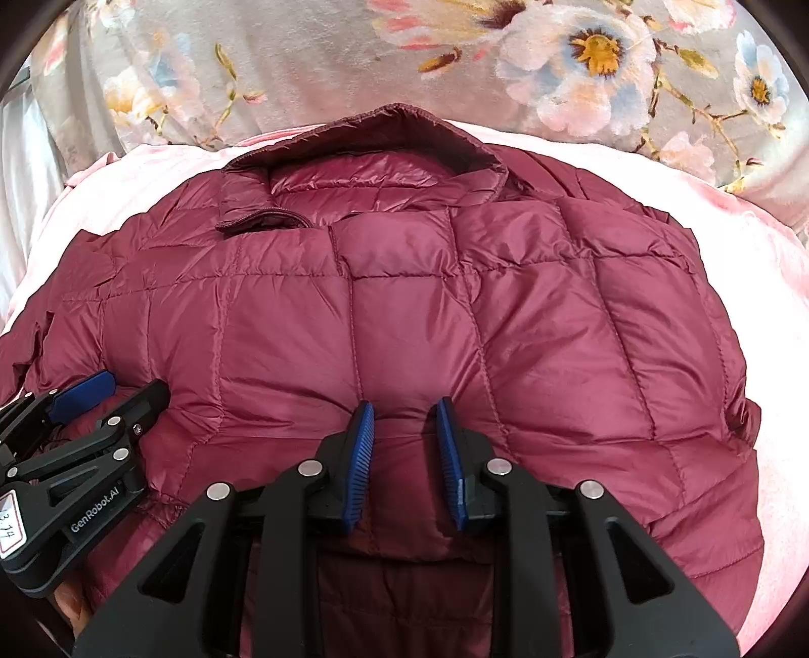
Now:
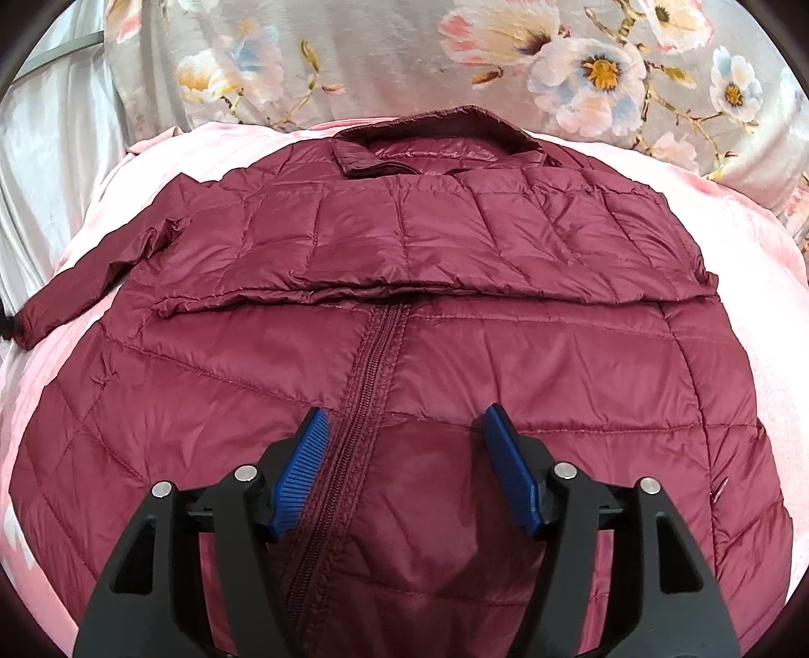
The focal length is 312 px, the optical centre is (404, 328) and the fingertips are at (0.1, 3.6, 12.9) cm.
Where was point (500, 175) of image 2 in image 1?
[409, 231]
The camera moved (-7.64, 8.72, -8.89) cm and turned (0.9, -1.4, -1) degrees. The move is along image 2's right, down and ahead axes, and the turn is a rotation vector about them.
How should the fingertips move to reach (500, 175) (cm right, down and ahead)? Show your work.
Match in image 1: (409, 231)
Lens distortion: too large to triangulate
Depth ≈ 24.3 cm
Right of the camera ≈ 8.6 cm
Down from the camera ≈ -13.5 cm
Offset = (right, down, depth) - fingertips = (8.6, -13.5, 24.3) - (0.1, 3.6, 12.9) = (8.5, -17.1, 11.4) cm
Would the fingertips close on that exact spot? no
